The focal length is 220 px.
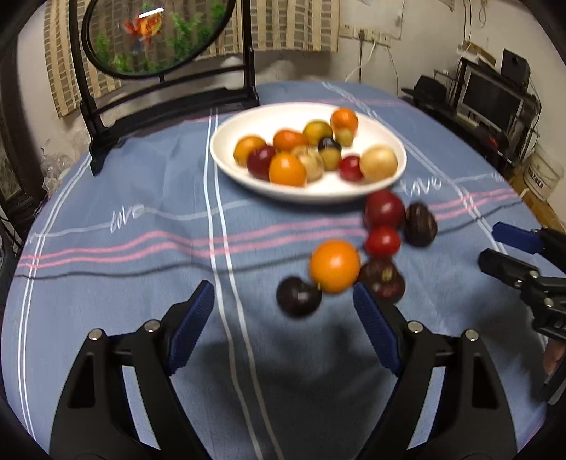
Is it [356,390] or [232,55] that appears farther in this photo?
[232,55]

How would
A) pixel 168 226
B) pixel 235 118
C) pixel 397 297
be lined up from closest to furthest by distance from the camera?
pixel 397 297
pixel 168 226
pixel 235 118

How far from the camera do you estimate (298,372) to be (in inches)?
4.69

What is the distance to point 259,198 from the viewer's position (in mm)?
224

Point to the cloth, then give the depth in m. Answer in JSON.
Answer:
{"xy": [142, 248], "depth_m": 0.177}

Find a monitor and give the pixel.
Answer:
[492, 96]

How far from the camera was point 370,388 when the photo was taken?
107 mm

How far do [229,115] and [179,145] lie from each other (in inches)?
5.71

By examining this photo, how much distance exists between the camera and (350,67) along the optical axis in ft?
2.965

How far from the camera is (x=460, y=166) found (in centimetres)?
26.8

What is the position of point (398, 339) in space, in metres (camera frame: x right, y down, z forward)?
(0.043, 0.043, 0.064)

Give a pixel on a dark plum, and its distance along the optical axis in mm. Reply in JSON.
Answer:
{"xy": [298, 296], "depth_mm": 137}

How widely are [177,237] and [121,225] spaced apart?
0.086 m

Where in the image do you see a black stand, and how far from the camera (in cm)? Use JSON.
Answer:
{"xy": [166, 103], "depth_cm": 33.7}

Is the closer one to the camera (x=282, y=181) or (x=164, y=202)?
(x=282, y=181)

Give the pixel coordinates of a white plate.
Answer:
(244, 177)

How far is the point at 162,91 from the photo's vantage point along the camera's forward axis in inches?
30.83

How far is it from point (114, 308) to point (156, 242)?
7.7 centimetres

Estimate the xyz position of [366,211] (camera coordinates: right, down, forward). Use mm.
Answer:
(77, -12, 190)

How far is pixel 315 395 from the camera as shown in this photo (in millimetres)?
108

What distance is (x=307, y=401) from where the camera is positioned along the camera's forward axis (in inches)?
4.13

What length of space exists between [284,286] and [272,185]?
0.288 feet
